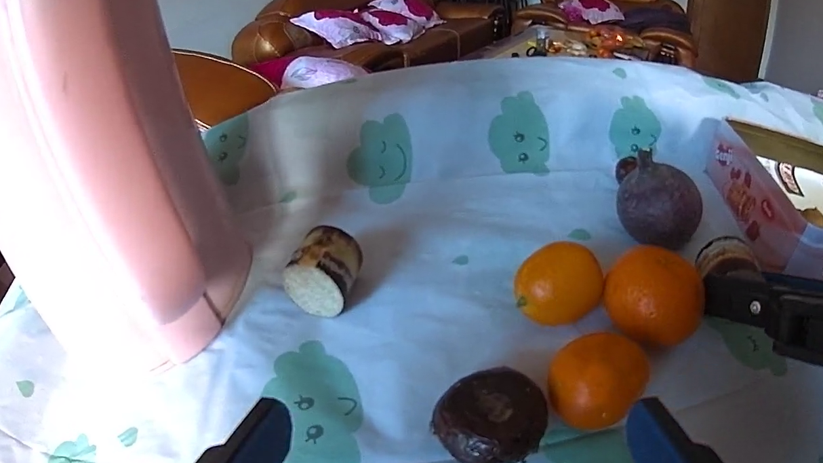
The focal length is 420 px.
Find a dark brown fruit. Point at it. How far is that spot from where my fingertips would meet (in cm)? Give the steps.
Where the fingertips would meet: at (456, 393), depth ≈ 13.1 cm
Dark brown fruit: at (489, 419), depth ≈ 12.7 cm
Forward = object depth - fingertip depth = 12.7 - 13.1 = -0.4 cm
Right of the fingertips ≈ 1.1 cm
Down from the fingertips ≈ 0.8 cm
Distance = √(forward² + right² + down²) = √((-0.4)² + 1.1² + 0.8²) = 1.4 cm
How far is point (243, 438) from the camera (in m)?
0.08
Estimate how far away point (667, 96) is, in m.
0.28
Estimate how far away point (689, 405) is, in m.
0.15
